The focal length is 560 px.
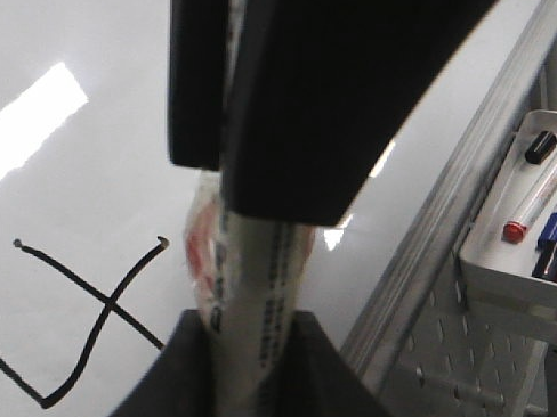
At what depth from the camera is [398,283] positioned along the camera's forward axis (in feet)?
0.789

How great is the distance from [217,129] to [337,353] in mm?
44

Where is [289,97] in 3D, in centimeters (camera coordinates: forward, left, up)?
(7.2, -0.1, 1.4)

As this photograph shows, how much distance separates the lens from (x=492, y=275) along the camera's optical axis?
42.1 centimetres

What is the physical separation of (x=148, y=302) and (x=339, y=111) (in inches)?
5.89

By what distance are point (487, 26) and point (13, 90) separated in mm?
277

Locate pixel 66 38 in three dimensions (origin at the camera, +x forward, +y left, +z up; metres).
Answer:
(0.240, 0.092, 0.074)

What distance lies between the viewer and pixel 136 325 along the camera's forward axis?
19.9cm

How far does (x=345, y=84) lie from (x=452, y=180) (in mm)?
218

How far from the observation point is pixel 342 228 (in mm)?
248

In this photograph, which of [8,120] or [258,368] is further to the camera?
[8,120]

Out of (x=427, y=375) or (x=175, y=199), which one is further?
(x=427, y=375)

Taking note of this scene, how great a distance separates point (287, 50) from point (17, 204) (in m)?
0.167

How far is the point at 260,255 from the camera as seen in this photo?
0.094 metres

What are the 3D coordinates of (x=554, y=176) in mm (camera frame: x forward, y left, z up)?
(484, -228, 27)

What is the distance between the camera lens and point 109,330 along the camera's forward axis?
0.642 feet

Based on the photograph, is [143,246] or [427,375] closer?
[143,246]

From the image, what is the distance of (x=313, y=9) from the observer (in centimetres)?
6.5

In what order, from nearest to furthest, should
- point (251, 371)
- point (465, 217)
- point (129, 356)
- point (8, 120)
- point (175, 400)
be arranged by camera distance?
1. point (175, 400)
2. point (251, 371)
3. point (129, 356)
4. point (8, 120)
5. point (465, 217)

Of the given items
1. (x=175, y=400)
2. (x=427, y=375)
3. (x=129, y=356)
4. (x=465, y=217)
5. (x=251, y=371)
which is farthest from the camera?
(x=427, y=375)

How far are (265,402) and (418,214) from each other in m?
0.170

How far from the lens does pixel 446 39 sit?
0.222 ft

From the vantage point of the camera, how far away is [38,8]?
241 mm
